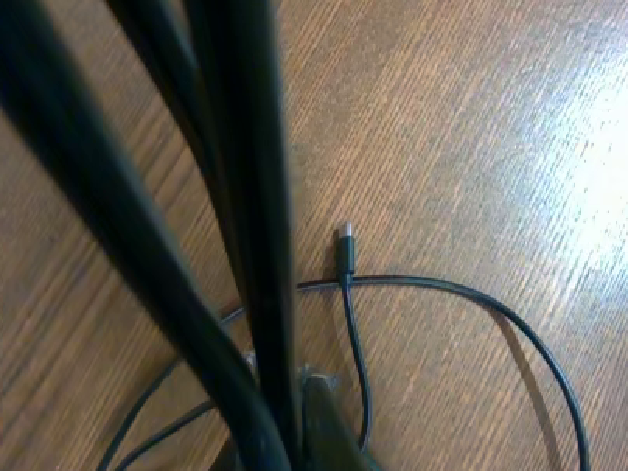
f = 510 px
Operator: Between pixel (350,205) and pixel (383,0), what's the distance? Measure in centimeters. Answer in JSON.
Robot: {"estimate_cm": 10.5}
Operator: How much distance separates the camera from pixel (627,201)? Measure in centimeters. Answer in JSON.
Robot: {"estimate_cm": 22.3}
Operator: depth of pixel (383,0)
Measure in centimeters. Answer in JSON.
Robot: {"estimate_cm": 24.6}
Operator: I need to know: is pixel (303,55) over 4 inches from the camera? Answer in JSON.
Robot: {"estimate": true}
